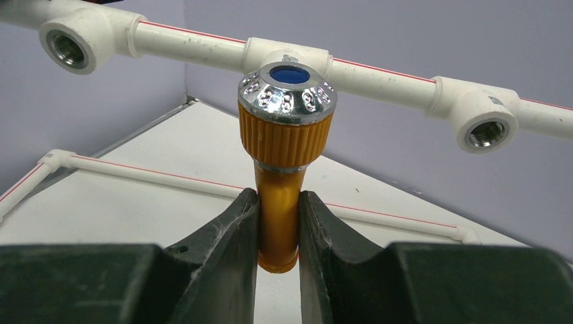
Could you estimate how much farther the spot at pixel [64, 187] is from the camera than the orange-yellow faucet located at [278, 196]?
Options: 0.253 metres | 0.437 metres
0.437 metres
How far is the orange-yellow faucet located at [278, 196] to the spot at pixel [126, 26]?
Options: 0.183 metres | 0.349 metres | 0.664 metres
0.183 metres
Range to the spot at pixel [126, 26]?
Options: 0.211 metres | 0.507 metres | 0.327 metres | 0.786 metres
0.211 metres
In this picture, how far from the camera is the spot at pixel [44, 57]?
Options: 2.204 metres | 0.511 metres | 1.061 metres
0.511 metres
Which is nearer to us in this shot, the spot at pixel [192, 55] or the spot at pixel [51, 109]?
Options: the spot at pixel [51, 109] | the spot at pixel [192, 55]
the spot at pixel [192, 55]
